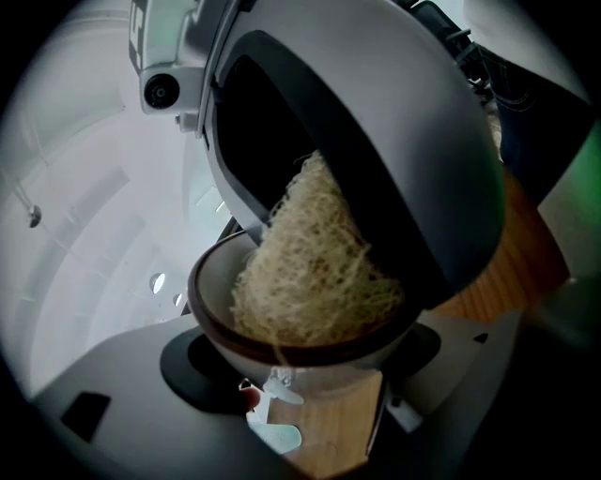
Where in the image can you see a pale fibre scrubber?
[315, 273]

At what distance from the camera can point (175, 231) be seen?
100.58 inches

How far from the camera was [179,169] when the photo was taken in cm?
157.9
